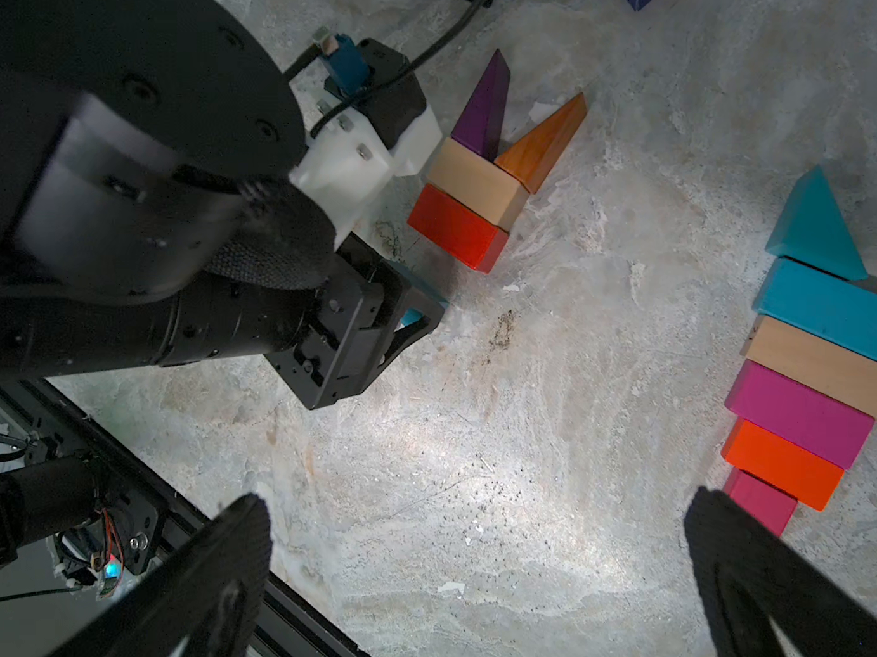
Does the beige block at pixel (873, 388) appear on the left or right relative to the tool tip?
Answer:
right
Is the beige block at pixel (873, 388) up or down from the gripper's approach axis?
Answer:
down
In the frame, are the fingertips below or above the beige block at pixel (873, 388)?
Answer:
below
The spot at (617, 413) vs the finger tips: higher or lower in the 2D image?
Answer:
higher
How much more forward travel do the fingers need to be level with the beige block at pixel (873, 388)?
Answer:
117mm
